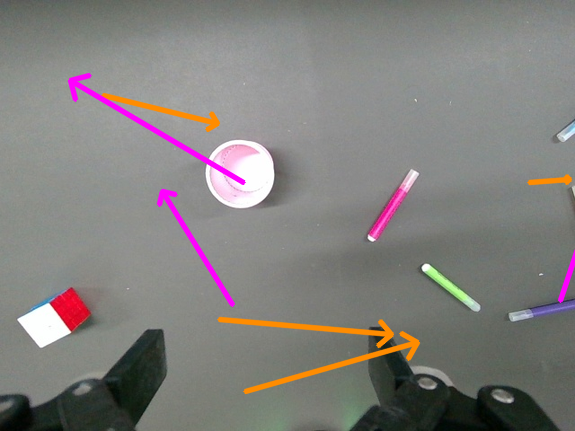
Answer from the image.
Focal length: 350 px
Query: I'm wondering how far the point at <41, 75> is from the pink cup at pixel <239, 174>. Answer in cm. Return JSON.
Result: {"result_cm": 32.8}
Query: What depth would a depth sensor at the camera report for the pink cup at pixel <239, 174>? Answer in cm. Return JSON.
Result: {"result_cm": 55.3}
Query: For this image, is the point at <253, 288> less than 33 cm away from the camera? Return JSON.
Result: {"result": false}
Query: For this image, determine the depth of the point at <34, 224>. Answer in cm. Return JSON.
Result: {"result_cm": 57.0}
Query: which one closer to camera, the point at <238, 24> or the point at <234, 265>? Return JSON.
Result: {"result": "point at <238, 24>"}
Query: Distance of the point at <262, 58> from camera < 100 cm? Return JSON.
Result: {"result": true}
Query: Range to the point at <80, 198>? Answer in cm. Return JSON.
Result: {"result_cm": 56.3}
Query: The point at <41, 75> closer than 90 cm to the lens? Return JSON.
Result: {"result": true}
